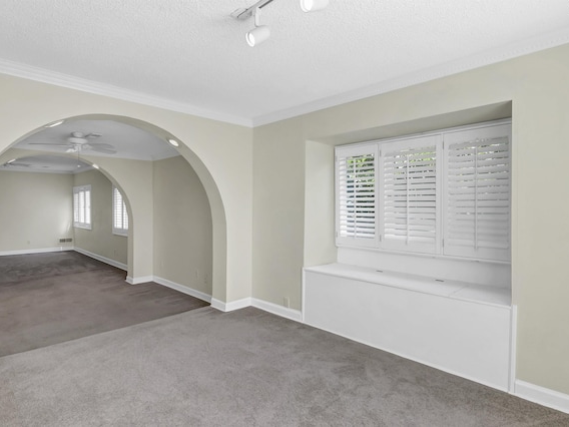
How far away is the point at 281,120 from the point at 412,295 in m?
2.58

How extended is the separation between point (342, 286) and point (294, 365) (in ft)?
3.45

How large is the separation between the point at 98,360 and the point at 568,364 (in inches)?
147

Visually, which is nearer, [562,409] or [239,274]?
[562,409]

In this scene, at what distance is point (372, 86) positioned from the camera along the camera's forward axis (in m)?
3.48

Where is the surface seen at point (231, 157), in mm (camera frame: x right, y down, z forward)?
(-710, -745, 4584)

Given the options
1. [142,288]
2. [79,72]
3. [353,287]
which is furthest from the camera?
[142,288]

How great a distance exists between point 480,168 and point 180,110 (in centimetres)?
324

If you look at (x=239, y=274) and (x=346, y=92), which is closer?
(x=346, y=92)

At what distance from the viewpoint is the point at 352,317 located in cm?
369

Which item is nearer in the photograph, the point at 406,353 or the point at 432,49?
the point at 432,49

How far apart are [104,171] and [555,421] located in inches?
263

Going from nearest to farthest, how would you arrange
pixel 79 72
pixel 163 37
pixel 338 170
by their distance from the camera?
pixel 163 37 → pixel 79 72 → pixel 338 170

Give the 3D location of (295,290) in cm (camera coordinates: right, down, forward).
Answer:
(13, 95, 427)

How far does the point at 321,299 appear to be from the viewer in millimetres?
3970

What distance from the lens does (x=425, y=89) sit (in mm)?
3171

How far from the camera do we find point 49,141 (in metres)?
5.48

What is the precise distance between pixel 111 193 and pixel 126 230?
1378 mm

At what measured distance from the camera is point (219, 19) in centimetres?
222

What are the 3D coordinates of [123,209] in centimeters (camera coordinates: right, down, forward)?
(-374, -8, 784)

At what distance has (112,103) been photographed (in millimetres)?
3482

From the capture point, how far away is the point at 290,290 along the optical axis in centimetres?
433

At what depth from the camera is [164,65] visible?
2.94 metres
